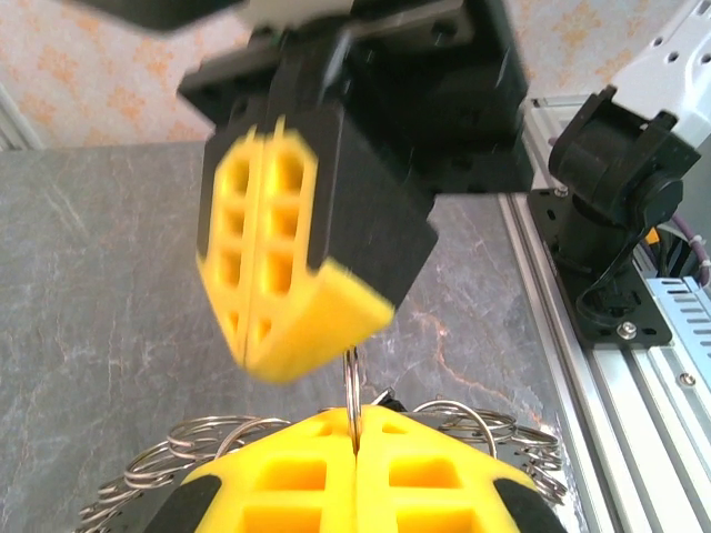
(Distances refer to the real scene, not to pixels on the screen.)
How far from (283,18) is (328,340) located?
90 millimetres

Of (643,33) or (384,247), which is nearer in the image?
(384,247)

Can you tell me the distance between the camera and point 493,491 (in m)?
0.061

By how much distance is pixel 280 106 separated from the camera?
0.110 meters

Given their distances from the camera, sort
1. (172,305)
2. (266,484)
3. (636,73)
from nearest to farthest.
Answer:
1. (266,484)
2. (636,73)
3. (172,305)

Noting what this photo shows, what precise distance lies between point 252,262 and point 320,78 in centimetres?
4.8

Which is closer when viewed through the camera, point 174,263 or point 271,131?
point 271,131

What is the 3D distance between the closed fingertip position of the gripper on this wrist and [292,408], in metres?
0.256

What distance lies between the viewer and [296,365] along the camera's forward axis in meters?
0.115

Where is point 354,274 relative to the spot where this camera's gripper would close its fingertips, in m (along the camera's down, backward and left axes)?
(-0.033, -0.011, 0.000)

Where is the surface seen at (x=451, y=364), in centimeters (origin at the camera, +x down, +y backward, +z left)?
(7.8, -35.0, -8.1)

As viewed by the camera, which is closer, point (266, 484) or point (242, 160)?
point (266, 484)

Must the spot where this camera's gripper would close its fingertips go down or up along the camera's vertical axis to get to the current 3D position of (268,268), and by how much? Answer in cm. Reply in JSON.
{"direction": "up", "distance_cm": 3.5}

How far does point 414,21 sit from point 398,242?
0.177ft

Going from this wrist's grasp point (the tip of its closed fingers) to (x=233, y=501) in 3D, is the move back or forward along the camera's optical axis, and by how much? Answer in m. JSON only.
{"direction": "back", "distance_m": 0.035}

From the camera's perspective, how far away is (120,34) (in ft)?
1.913

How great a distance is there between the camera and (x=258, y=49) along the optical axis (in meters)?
0.126

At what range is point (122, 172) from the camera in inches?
22.92

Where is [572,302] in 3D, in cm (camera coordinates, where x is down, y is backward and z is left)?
(3.0, -37.0, -18.9)

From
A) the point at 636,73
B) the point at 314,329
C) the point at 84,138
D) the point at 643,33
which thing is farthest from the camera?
the point at 84,138

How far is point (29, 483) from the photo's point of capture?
311 millimetres

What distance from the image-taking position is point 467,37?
102 mm

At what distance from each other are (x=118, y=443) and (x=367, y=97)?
329 millimetres

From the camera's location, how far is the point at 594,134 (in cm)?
31.5

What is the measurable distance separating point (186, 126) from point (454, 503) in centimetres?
72.1

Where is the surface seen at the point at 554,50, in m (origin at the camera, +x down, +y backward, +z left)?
(-0.288, -0.573, -0.271)

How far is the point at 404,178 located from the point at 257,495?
9.6cm
